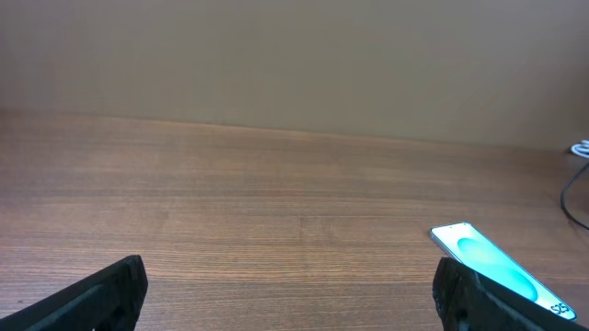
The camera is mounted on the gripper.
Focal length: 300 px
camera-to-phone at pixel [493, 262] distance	13.8 inches
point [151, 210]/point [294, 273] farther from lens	point [151, 210]
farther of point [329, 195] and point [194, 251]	point [329, 195]
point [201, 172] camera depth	17.9 inches
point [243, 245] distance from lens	13.3 inches
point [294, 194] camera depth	17.1 inches
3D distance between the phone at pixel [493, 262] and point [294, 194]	10.3 inches
